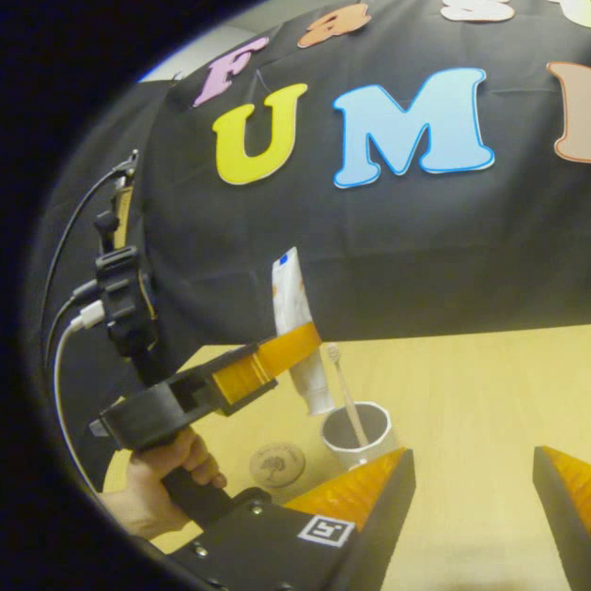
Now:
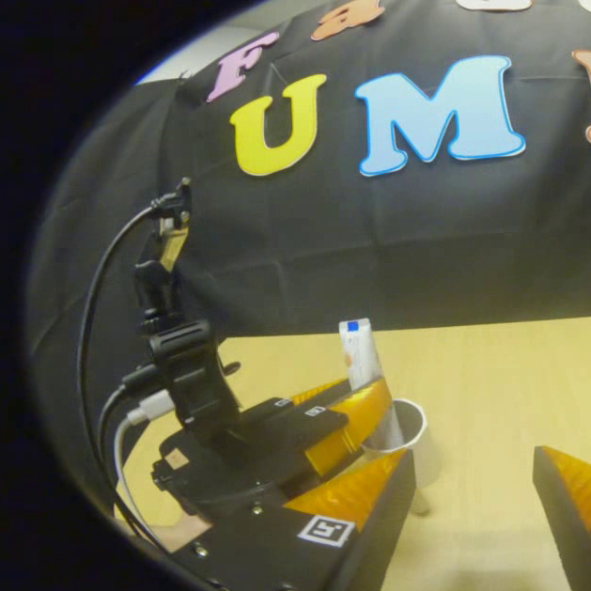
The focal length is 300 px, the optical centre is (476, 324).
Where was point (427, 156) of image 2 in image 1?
[400, 169]
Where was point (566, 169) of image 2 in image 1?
[534, 182]
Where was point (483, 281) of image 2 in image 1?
[451, 292]
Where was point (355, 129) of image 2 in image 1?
[332, 140]
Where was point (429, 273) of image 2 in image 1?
[399, 285]
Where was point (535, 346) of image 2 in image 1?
[501, 356]
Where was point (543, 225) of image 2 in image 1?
[510, 238]
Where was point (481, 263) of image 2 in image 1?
[449, 275]
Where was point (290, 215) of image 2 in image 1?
[266, 225]
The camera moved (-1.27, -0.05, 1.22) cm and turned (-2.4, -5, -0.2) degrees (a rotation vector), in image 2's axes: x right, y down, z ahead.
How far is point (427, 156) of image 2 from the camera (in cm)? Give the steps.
Same point in image 1: (400, 169)
Lens distortion: too large to triangulate
Depth: about 52.1 cm
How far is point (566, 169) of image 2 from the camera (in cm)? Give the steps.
Same point in image 1: (534, 182)
Lens distortion: too large to triangulate
Depth: about 51.0 cm
